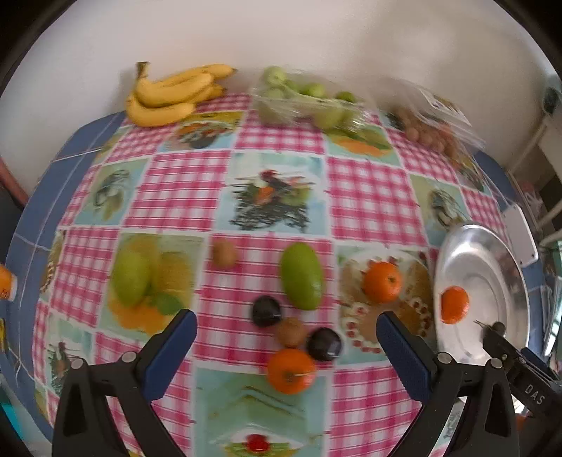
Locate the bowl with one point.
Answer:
(491,281)

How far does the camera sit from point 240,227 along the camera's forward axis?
0.210 meters

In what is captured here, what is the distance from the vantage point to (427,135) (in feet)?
0.954

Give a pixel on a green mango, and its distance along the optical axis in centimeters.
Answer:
(301,275), 16.2 centimeters

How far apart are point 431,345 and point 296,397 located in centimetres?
14.3

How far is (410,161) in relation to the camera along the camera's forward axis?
0.271 metres

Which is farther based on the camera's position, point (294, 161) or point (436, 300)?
point (294, 161)

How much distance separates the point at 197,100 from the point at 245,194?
0.233 metres

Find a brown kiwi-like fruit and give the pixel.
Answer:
(290, 330)

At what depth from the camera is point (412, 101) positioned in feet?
0.808

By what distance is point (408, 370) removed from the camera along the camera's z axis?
6.7cm

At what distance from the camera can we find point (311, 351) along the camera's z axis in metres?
0.149

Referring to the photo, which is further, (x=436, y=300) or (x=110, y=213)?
(x=110, y=213)

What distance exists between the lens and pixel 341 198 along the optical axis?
0.233 m

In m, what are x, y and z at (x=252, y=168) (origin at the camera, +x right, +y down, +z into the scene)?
(-0.039, -0.095, 0.244)

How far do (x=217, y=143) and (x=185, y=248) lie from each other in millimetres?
159

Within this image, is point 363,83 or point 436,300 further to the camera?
point 363,83

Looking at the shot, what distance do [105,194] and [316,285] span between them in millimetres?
305

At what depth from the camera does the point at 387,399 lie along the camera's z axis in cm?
14.4

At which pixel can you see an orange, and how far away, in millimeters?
[290,369], 131 millimeters

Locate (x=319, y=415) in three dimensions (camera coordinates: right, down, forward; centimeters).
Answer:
(2.9, 14.0, 13.9)
